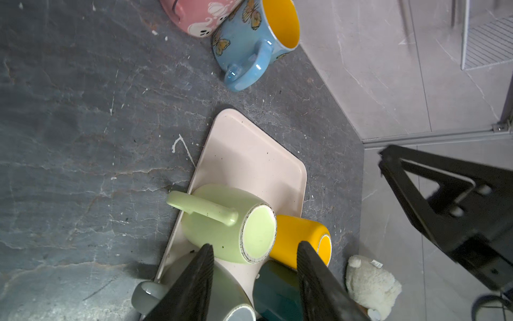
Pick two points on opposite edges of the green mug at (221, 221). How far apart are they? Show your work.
Real size ≈ 12.3 cm
Edge pixels: (170, 205), (275, 238)
Size in pixels = sqrt((275 - 170)^2 + (238 - 205)^2) = 110 px
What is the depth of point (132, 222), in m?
0.202
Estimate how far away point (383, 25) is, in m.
0.429
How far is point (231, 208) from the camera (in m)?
0.185
